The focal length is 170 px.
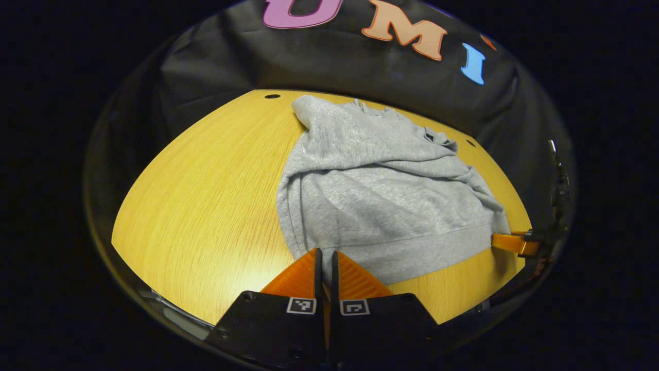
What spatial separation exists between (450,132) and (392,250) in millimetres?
653

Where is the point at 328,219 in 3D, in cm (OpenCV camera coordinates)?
(-0.1, 3.5, 16.4)

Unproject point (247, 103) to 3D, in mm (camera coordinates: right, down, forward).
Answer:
(-255, -300, 405)

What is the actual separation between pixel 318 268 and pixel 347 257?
3.0 centimetres

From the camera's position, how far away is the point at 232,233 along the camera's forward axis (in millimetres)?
143

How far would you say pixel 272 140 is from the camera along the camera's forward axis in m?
0.26

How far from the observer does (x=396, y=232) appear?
165 millimetres

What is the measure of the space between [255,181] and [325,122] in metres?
0.14

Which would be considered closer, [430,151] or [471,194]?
[471,194]

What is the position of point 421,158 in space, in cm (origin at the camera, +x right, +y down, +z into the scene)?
(16.7, -6.2, 26.3)

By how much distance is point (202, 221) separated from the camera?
14.3 cm

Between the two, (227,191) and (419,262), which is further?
(227,191)

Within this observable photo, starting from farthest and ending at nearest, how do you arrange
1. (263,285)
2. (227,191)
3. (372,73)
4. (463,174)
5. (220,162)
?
(372,73) → (463,174) → (220,162) → (227,191) → (263,285)

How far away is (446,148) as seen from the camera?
0.30 metres

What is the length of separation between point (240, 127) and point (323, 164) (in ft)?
0.74

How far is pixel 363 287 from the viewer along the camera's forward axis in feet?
0.28

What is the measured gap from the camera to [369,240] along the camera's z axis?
15.9 centimetres

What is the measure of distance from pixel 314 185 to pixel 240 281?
0.14 meters

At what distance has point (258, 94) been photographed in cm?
49.0

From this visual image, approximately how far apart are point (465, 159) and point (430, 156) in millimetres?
226

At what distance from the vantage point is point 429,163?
0.26 metres

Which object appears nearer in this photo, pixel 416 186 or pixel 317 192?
pixel 317 192

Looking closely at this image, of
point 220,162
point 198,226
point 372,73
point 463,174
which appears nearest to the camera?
point 198,226
